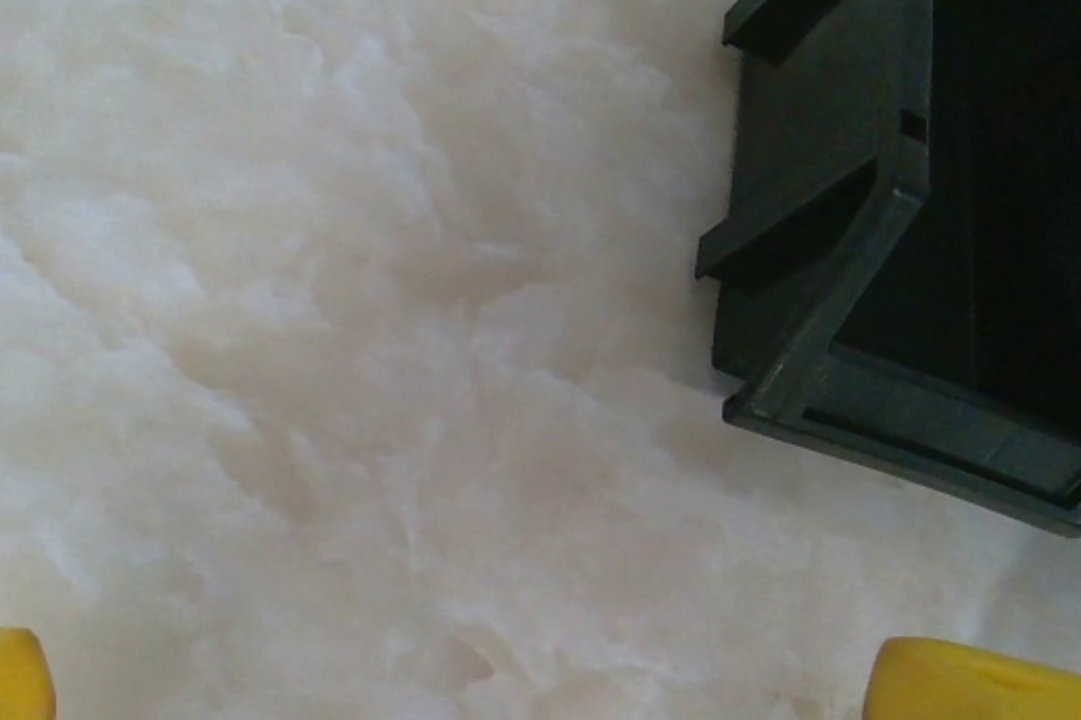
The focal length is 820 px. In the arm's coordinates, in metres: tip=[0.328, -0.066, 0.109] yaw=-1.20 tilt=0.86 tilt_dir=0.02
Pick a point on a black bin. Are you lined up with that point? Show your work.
Black bin: at (917, 255)
Spot straight below the gripper: (296, 669)
Error right in the picture ≈ 0.200 m
Error up in the picture ≈ 0.131 m
Picture right, in the arm's axes = (cos(yaw), sin(yaw)) = (cos(-1.20), sin(-1.20)) = (0.362, -0.932)
Picture up, in the arm's axes = (-sin(yaw), cos(yaw)) = (0.932, 0.362)
Move = error right · picture right + error up · picture up = 0.200 · (0.362, -0.932) + 0.131 · (0.932, 0.362) = (0.194, -0.139) m
Goal = tip + move = (0.328, -0.066) + (0.194, -0.139) = (0.522, -0.205) m
Length of the move = √(0.194² + (-0.139)²) = 0.239 m
Lined up (within 0.02 m)? 0.239 ≥ 0.02, so no
